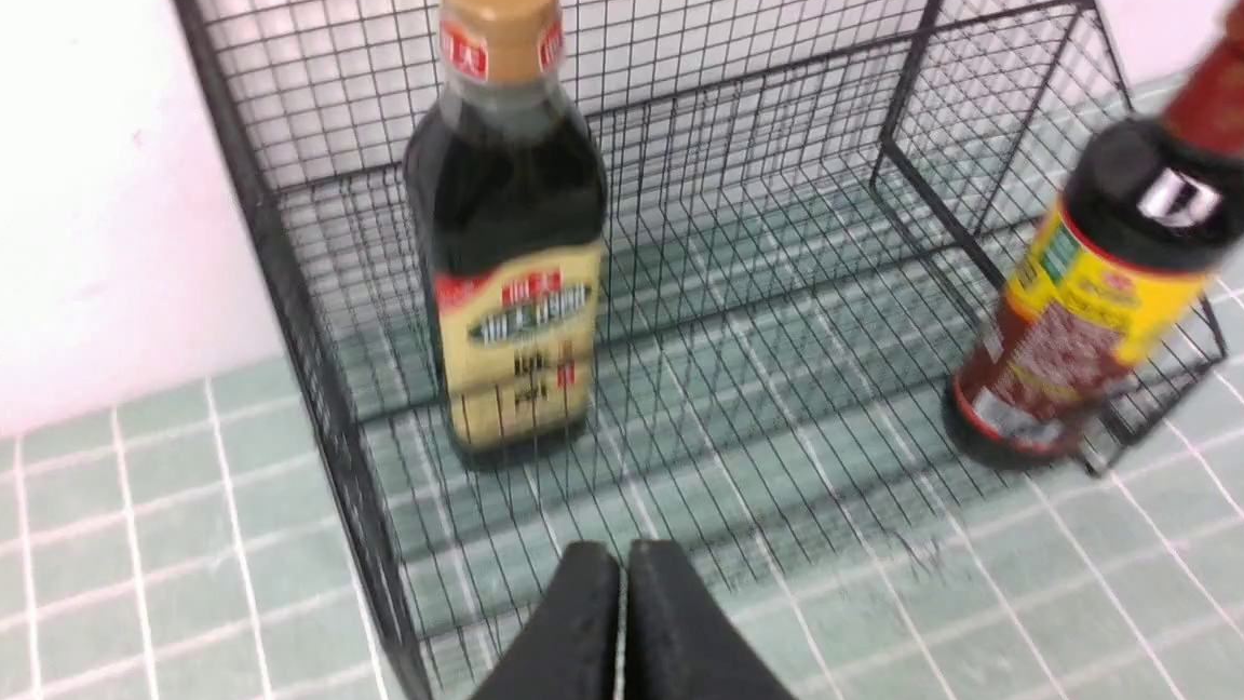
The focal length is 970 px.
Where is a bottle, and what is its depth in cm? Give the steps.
Pixel: (1159, 204)
Endpoints: (1073, 169), (1210, 275)
Size in pixels = sqrt((1210 - 1073)**2 + (275 - 169)**2) = 173 px
True size ~ 5.9 cm
Depth = focal length * true size / size in pixels = 970 * 5.9 / 173 = 33.1 cm
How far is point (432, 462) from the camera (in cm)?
50.7
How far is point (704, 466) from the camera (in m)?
0.51
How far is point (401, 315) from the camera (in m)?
0.55
